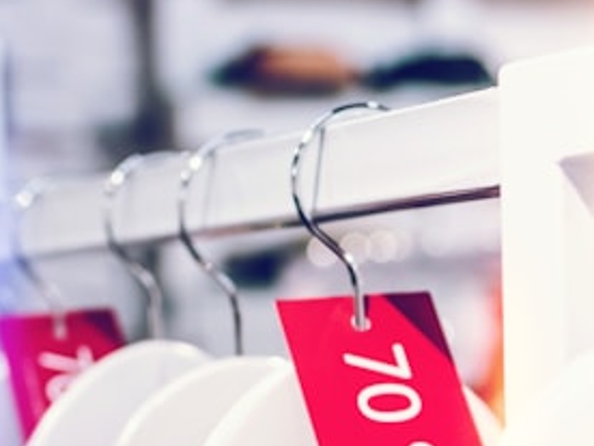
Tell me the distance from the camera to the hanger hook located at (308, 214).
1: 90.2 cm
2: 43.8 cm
1
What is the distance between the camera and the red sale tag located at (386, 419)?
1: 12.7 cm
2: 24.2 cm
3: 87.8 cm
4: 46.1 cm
3
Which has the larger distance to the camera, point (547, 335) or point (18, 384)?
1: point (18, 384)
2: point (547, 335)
1
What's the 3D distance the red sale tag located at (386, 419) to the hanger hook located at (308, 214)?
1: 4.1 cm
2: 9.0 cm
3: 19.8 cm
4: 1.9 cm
2
